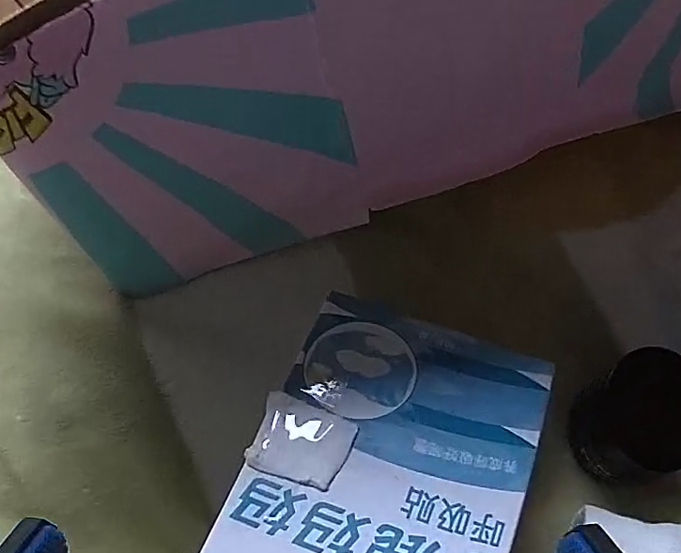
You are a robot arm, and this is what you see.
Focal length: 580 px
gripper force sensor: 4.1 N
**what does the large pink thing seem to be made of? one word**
cardboard

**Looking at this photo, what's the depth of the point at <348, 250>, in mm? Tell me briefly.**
The point at <348, 250> is at a depth of 187 millimeters.

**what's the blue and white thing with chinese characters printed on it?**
a product box

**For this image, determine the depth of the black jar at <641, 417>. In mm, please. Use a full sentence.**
The photo places the black jar at <641, 417> at a depth of 134 millimeters.

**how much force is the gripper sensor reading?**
the gripper force sensor reads 4.1 N.

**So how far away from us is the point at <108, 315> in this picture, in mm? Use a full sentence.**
Relative to the camera, the point at <108, 315> sits at a depth of 183 millimeters.

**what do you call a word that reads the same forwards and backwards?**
a palindrome

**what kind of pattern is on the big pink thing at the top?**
teal rays fanning out

